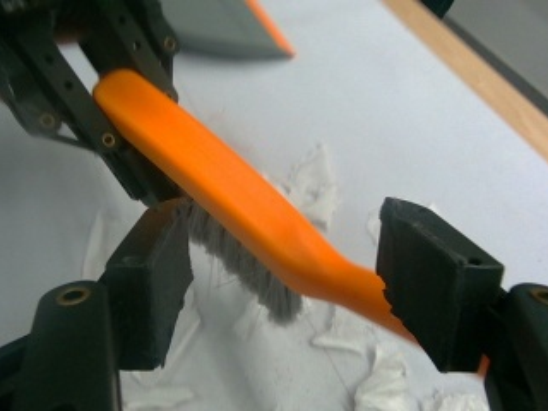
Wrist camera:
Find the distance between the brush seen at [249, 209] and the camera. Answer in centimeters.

12.1

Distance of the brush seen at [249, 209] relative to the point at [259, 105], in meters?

0.231

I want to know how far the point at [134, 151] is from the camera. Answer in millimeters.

149

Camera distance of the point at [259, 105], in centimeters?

33.3

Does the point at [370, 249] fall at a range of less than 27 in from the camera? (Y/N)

Y

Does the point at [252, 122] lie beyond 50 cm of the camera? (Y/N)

N

